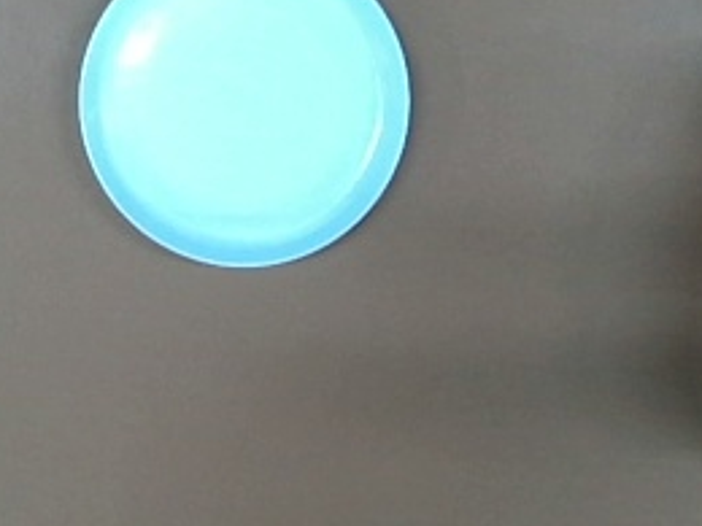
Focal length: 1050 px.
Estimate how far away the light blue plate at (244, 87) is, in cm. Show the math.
Actual span ~ 18.6 cm
Opposite edges: (79, 101), (409, 101)
Span in the image = 409 - 79 = 330 px
Distance = focal length * actual span / span in the image = 1050 * 18.6 / 330 = 59.2 cm
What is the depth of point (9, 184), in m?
0.61
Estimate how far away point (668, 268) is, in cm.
62.9
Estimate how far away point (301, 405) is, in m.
0.63
